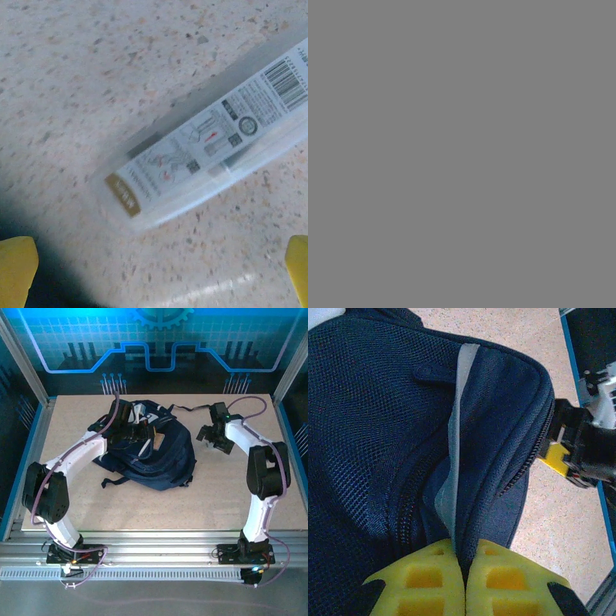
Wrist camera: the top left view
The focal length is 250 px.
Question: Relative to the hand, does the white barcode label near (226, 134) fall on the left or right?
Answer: Right.

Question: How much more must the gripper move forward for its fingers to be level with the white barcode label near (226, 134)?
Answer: 4.0 centimetres.

